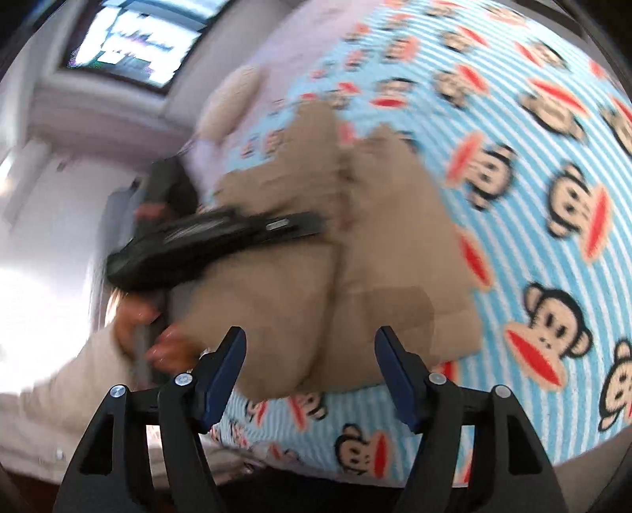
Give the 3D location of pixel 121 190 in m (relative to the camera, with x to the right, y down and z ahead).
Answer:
(-1.654, -0.698, 1.577)

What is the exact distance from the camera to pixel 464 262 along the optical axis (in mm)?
190

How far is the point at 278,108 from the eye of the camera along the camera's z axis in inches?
21.19

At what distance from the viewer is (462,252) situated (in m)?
0.195

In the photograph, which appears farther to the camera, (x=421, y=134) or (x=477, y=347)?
(x=421, y=134)

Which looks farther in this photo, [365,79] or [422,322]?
[365,79]

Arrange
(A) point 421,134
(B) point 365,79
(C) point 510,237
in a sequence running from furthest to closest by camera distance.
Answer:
(B) point 365,79 > (A) point 421,134 > (C) point 510,237

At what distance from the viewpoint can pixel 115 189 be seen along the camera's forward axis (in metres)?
1.550

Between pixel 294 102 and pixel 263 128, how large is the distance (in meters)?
0.127

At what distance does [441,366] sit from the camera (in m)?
0.185

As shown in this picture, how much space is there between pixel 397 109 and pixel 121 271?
38.2 cm

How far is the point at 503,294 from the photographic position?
16.0cm

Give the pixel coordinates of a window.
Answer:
(130, 43)

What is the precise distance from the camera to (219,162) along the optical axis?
31.16 inches

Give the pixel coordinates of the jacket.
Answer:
(355, 252)

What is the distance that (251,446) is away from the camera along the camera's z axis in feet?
1.118

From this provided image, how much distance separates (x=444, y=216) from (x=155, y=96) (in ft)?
8.091

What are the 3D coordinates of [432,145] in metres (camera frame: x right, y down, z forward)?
(0.145, -0.147, 0.233)

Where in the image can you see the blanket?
(553,138)

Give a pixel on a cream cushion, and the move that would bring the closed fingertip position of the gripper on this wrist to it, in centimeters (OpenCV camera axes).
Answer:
(233, 98), offset (-27.5, -65.0, 55.5)

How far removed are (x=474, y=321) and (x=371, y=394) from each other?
0.127m
